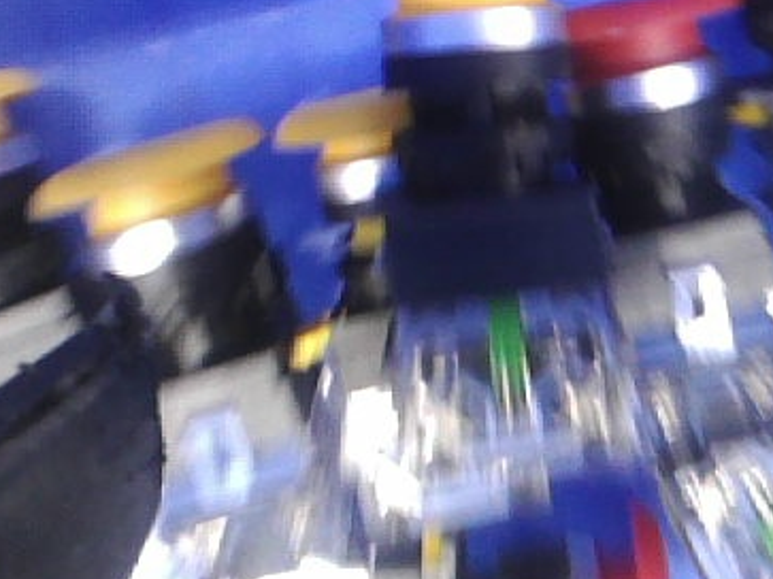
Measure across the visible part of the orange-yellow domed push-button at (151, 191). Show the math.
Actual size ≈ 1.2 cm
Edge pixels: (138, 146), (159, 217)
Size in pixels = sqrt((159 - 138)^2 + (217 - 146)^2) = 74 px
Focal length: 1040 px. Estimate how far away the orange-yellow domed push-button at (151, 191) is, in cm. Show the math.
Depth = focal length * actual size / size in pixels = 1040 * 1.2 / 74 = 16.9 cm
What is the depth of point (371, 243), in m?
0.170
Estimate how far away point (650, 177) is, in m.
0.168
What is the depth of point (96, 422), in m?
0.093
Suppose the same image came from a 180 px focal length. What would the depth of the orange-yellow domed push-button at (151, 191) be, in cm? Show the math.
Depth = focal length * actual size / size in pixels = 180 * 1.2 / 74 = 2.9 cm
